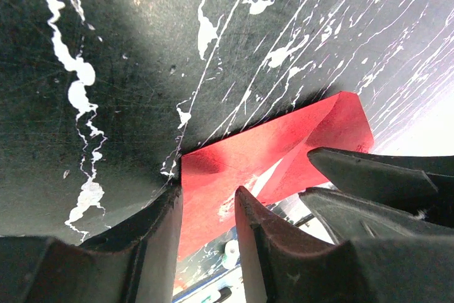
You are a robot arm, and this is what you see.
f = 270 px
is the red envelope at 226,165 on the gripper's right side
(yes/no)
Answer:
yes
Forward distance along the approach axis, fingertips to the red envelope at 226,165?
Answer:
about 1.3 cm
